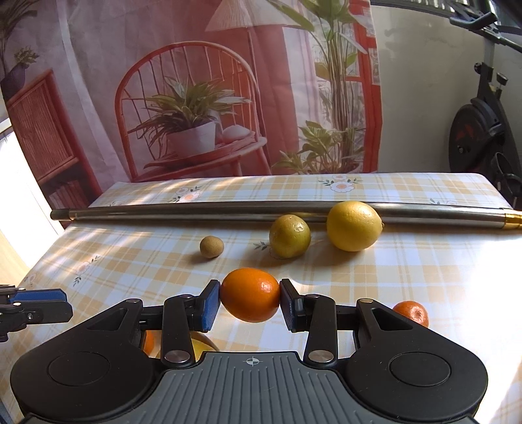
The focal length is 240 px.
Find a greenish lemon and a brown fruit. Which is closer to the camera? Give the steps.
Greenish lemon: at (289, 236), depth ~ 25.3 cm
Brown fruit: at (211, 247), depth ~ 28.7 cm
Depths: 25.3 < 28.7
Answer: greenish lemon
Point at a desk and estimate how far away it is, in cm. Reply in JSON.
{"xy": [408, 271], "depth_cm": 21.8}
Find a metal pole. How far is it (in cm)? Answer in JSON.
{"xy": [196, 210], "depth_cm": 35.0}
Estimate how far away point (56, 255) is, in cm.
37.6
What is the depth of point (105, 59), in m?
0.43
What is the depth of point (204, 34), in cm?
48.1
